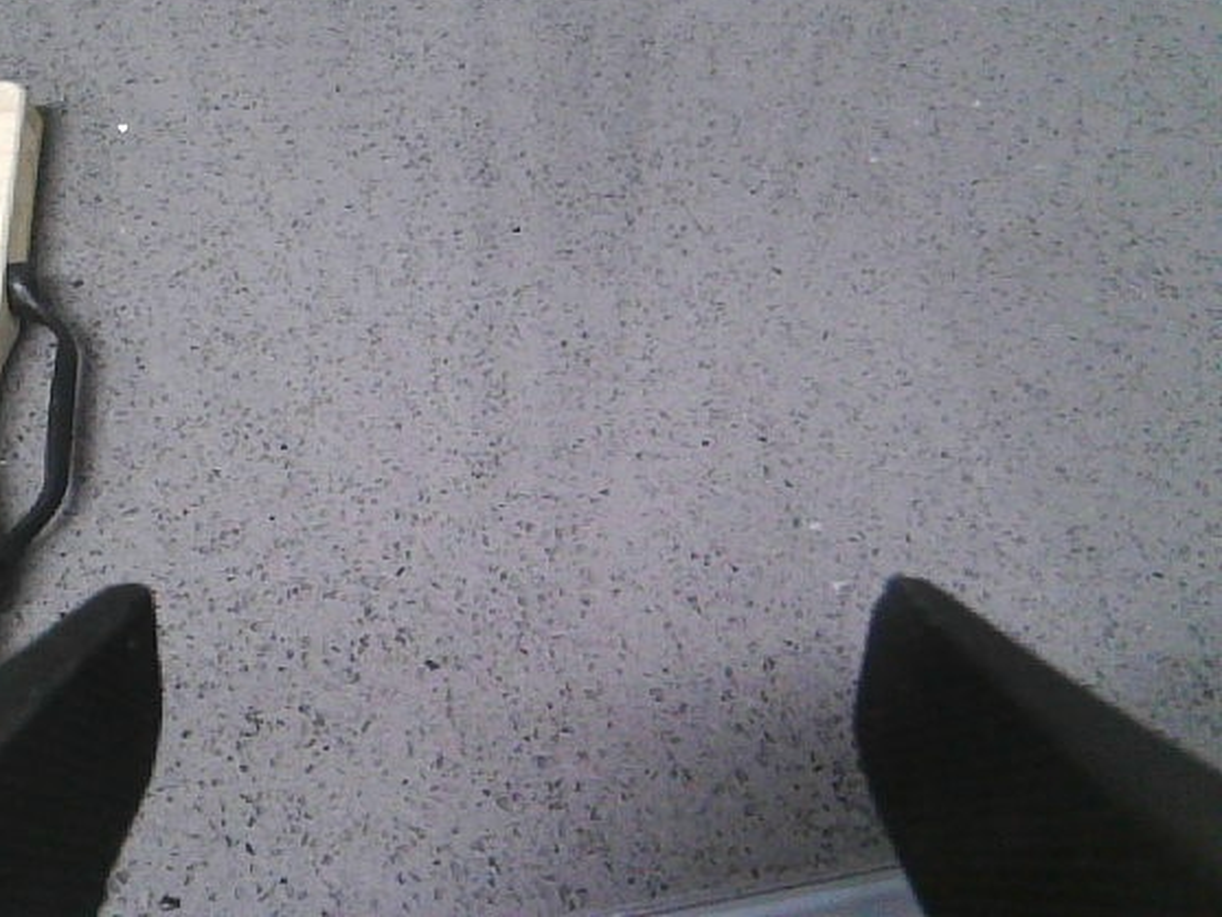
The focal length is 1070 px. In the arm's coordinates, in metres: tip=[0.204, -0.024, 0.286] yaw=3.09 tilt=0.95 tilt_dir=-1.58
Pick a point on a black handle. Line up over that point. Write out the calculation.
Black handle: at (62, 404)
Spot straight below the gripper: (579, 897)
Gap right in the picture ≈ -0.147 m
Gap up in the picture ≈ 0.137 m
Picture right, in the arm's axes = (cos(yaw), sin(yaw)) = (cos(3.09), sin(3.09)) = (-0.999, 0.052)
Picture up, in the arm's axes = (-sin(yaw), cos(yaw)) = (-0.052, -0.999)
Move = gap right × picture right + gap up × picture up = -0.147 × (-0.999, 0.052) + 0.137 × (-0.052, -0.999) = (0.140, -0.145) m
Goal = tip + move = (0.204, -0.024) + (0.140, -0.145) = (0.344, -0.169) m
Distance to move = √(0.140² + (-0.145)²) = 0.202 m
Lined up already (within 0.02 m)? 0.202 ≥ 0.02, so no
